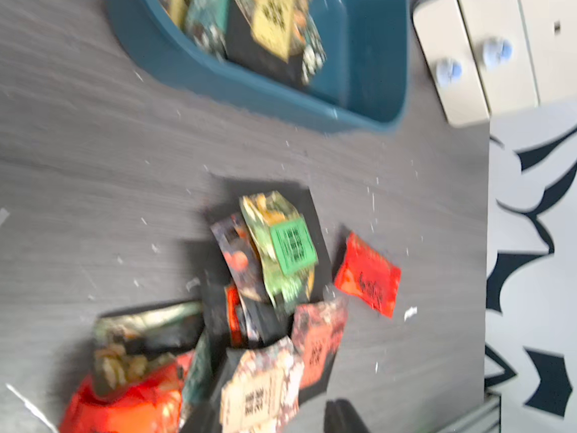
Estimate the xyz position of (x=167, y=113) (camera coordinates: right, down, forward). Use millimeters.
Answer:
(-80, -63, 219)

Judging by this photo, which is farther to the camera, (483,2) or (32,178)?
(483,2)

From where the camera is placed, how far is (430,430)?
467 millimetres

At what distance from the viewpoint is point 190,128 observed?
231 mm

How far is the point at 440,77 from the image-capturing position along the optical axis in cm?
48.5

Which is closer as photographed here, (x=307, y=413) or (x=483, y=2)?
(x=307, y=413)

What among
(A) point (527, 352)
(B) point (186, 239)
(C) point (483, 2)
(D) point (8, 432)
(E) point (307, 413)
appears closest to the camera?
(D) point (8, 432)

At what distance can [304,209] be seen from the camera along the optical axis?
276 mm

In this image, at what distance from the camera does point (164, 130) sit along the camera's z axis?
21.7 centimetres

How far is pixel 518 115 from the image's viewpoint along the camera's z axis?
0.72m

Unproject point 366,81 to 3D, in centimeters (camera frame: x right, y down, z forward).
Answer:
(7.3, -12.0, 33.7)

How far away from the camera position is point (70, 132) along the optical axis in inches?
7.00

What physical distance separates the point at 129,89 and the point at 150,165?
0.142ft

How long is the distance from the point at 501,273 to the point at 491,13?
0.47 metres

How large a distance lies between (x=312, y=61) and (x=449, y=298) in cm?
39.7

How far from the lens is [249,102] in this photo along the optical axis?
0.751 feet

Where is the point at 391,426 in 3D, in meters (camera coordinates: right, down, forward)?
(0.118, 0.230, 0.397)

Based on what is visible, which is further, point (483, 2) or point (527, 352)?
point (527, 352)

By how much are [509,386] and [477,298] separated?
207 mm

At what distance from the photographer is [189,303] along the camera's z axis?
0.22 metres

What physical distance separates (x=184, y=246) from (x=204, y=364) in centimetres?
7.3

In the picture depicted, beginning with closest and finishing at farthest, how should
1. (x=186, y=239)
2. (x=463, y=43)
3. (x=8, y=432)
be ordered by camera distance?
(x=8, y=432), (x=186, y=239), (x=463, y=43)

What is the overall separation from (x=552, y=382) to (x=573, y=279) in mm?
176
